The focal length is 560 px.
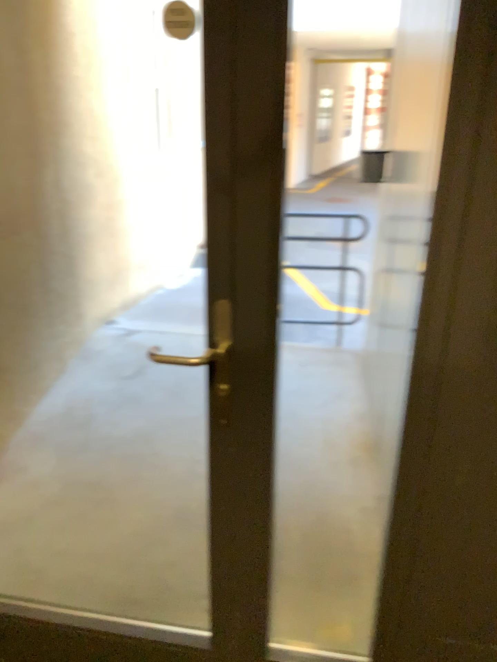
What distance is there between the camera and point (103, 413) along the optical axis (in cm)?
290

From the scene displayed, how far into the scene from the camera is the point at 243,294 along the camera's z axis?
109 cm

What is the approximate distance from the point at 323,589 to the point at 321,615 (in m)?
0.13

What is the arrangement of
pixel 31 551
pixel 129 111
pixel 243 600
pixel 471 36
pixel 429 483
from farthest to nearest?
pixel 129 111
pixel 31 551
pixel 243 600
pixel 429 483
pixel 471 36

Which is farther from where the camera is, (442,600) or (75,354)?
(75,354)

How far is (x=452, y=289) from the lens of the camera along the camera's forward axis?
1.01m

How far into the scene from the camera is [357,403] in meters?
2.81

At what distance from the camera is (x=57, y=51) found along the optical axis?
3.34 m

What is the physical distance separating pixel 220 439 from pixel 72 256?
267 centimetres

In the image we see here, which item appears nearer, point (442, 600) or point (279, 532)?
point (442, 600)

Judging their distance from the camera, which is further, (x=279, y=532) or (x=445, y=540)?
(x=279, y=532)

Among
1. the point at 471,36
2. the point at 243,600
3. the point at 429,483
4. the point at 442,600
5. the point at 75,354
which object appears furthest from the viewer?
the point at 75,354

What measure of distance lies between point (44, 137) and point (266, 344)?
8.34ft

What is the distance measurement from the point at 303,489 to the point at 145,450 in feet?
2.47

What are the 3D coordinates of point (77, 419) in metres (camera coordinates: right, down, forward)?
(-0.87, 0.49, 2.86)

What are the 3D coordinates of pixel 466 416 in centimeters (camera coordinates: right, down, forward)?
(43, 18, 110)

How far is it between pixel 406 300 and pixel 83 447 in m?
1.64

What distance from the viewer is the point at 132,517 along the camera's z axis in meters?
2.19

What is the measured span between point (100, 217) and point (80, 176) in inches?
11.7

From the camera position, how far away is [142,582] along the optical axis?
6.19 feet

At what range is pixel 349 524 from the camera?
7.15ft

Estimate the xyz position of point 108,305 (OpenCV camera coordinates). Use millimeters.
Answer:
(-970, -130, 3908)

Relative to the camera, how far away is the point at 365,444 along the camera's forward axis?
2.66 metres
